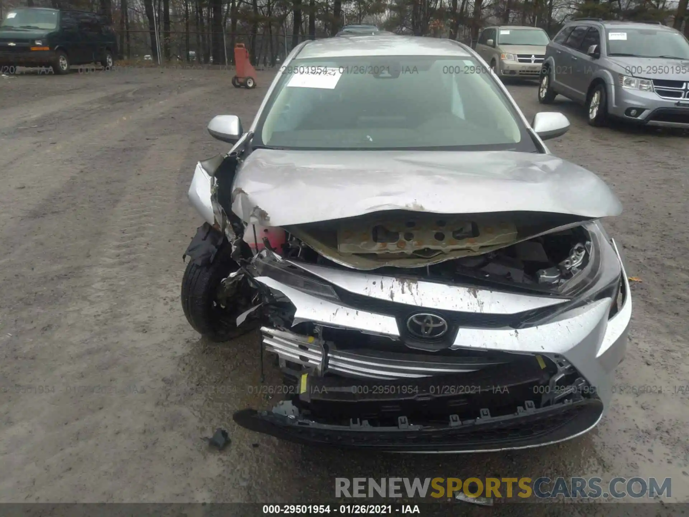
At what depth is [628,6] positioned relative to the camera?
27266 millimetres

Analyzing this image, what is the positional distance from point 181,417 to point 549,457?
1779 mm

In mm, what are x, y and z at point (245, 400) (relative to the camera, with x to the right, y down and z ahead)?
(-515, 742, 2770)

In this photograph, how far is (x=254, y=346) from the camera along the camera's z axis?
323 cm

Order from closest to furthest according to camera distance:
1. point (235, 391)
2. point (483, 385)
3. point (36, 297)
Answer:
point (483, 385) < point (235, 391) < point (36, 297)

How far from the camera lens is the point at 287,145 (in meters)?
3.07

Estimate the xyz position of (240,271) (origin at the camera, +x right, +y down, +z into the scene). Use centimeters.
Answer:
(-46, 6, 236)

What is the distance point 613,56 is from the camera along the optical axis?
8484 mm

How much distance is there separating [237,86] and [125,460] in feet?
42.1

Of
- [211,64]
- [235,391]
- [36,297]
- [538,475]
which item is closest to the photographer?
[538,475]

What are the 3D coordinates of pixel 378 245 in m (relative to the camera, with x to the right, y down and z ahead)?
(0.13, -0.05, 2.13)

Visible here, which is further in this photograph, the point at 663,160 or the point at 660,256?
the point at 663,160

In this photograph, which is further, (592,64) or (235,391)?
(592,64)

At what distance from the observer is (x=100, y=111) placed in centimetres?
991

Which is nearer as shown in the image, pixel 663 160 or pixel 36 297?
pixel 36 297

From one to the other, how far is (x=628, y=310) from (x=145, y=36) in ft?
95.0

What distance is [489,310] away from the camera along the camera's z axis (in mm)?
1940

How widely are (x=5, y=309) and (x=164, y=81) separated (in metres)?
13.1

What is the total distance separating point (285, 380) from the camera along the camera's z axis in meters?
2.18

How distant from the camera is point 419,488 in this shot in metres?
2.29

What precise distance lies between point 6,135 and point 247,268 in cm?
757

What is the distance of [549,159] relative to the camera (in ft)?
9.00

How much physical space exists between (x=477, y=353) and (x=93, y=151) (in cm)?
670
